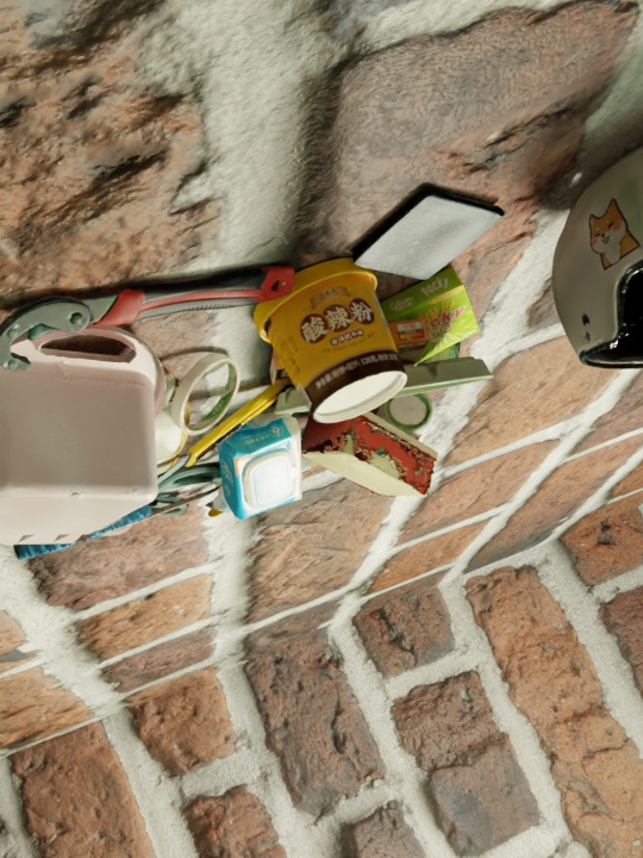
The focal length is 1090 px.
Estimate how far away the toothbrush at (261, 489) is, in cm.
140.4
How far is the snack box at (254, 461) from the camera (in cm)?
137.6
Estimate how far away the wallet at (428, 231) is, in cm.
97.6
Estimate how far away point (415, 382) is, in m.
1.127
